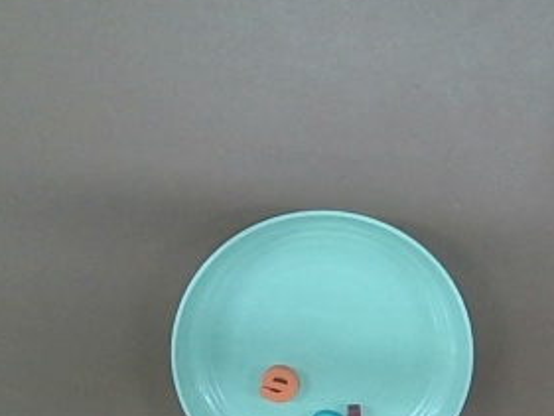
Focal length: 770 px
Guess how far the point at <243, 365> is from the lens.
1: 10 in
2: 5 in
3: 21 in
Answer: 3
Guess how far the point at <357, 314> is from the lens.
1: 14 in
2: 29 in
3: 10 in
4: 20 in
Answer: 4
Guess how far the point at <192, 277> is from the lens.
1: 21 in
2: 10 in
3: 2 in
4: 5 in
Answer: 1
